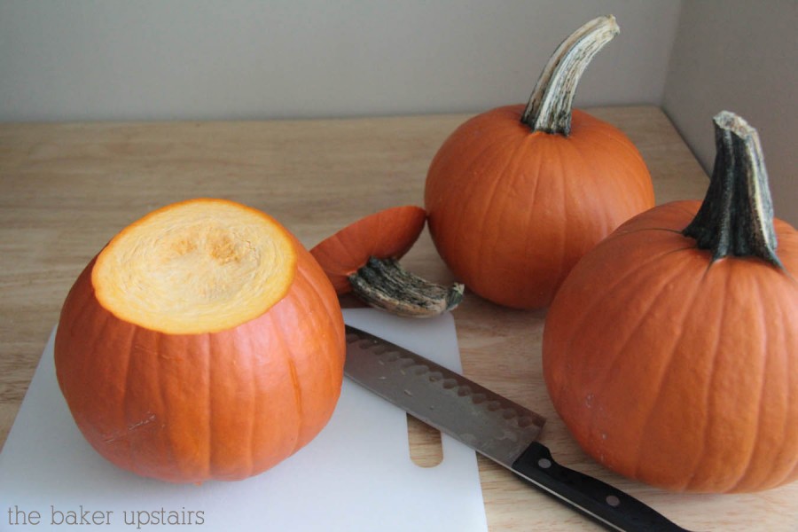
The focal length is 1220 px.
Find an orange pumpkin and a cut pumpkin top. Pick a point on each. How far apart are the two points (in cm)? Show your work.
Orange pumpkin: at (534, 184), depth ≈ 85.6 cm
Cut pumpkin top: at (196, 268), depth ≈ 73.8 cm
Gap in the image plane ≈ 22.5 cm
Depth gap = 85.6 − 73.8 = 11.8 cm
Straight-line distance = √(gap in the image plane² + depth gap²) = √(22.5² + 11.8²) = 25.4 cm
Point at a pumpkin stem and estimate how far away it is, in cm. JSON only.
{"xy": [737, 196], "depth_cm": 71.4}
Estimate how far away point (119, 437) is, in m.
0.73
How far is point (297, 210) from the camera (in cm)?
105.6
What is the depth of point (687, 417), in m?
0.71
